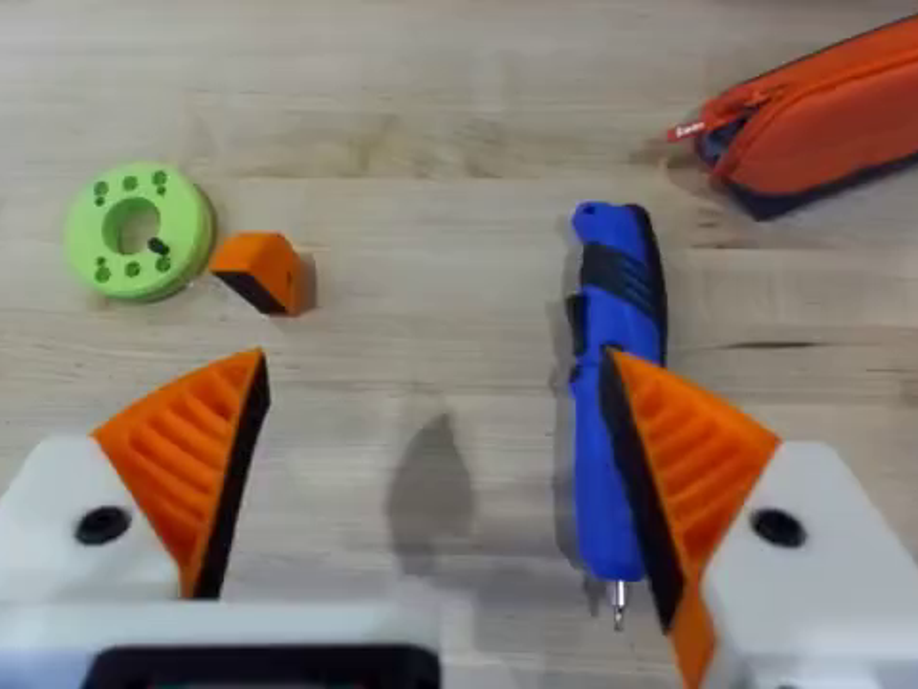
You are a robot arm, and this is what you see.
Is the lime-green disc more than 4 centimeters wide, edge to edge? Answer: yes
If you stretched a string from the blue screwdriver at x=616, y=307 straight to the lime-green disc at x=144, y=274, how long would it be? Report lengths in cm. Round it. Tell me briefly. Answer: roughly 28 centimeters
